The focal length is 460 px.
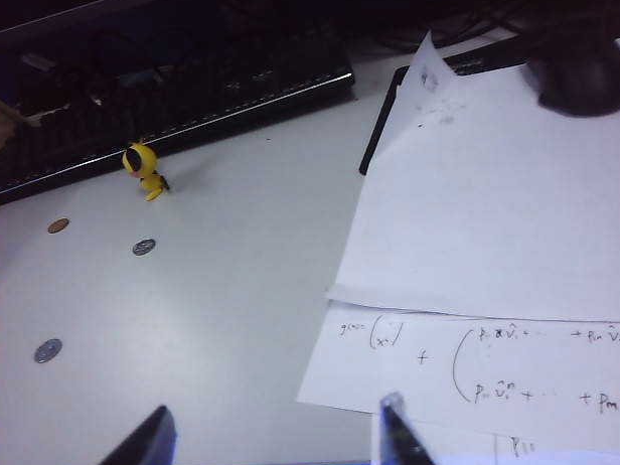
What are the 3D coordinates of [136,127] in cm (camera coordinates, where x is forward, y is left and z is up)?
(49.1, 18.4, 11.1)

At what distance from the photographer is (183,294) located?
322mm

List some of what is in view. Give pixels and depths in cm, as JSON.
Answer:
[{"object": "brassy coin", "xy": [57, 224], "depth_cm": 44.9}, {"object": "black mouse", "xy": [580, 78], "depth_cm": 34.9}, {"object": "doll", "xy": [143, 169], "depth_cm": 41.8}]

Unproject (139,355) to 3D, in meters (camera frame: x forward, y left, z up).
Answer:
(0.289, 0.106, -0.077)

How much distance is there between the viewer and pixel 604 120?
13.32 inches

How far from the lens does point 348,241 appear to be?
12.43 inches

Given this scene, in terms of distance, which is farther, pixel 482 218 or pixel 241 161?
pixel 241 161

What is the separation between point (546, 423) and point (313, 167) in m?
0.271

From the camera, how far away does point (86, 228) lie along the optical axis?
43.1 centimetres

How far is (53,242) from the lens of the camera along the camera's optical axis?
0.429 meters

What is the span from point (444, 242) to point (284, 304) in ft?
0.357

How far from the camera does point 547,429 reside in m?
0.190

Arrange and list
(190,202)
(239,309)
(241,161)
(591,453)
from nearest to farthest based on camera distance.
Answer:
(591,453), (239,309), (190,202), (241,161)

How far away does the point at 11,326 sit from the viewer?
0.348m

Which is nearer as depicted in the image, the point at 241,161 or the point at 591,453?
the point at 591,453

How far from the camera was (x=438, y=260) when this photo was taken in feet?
0.915

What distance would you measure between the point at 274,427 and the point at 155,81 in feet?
1.544

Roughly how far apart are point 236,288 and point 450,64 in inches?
13.00
